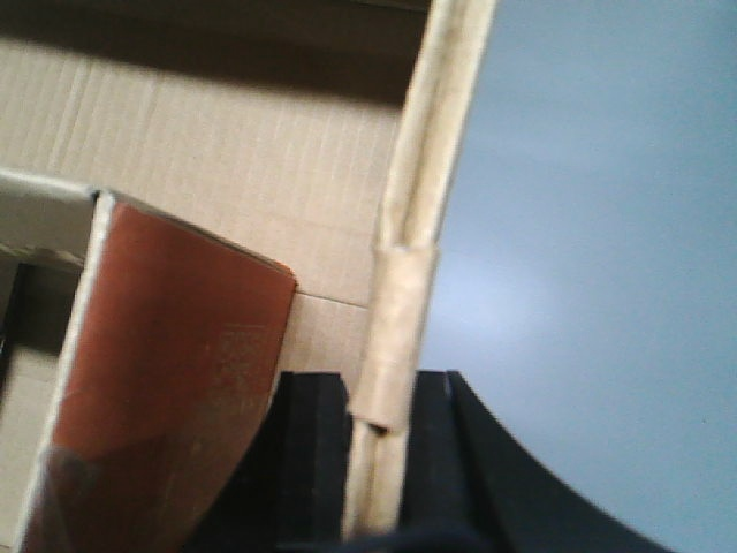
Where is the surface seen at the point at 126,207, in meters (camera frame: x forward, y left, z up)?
(0.125, 0.053, 0.011)

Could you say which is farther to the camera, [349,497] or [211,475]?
[211,475]

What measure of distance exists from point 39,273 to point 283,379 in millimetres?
207

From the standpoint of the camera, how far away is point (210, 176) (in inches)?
10.62

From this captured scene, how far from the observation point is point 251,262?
0.645 feet

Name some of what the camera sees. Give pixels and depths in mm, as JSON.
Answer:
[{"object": "faint stamp", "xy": [236, 351], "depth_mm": 197}]

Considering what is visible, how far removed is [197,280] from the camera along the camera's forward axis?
6.25 inches

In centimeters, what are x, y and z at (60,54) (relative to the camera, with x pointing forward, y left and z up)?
(28.7, 15.4, 10.1)

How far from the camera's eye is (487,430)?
88mm

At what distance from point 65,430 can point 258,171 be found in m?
0.165

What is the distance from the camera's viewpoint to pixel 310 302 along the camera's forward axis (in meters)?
0.256

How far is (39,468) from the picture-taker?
0.384ft

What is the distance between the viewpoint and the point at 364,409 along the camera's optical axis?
86mm

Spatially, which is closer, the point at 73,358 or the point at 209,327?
the point at 73,358

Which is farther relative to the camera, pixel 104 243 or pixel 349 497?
pixel 104 243

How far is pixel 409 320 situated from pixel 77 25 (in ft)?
0.929

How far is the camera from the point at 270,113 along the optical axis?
0.883 ft
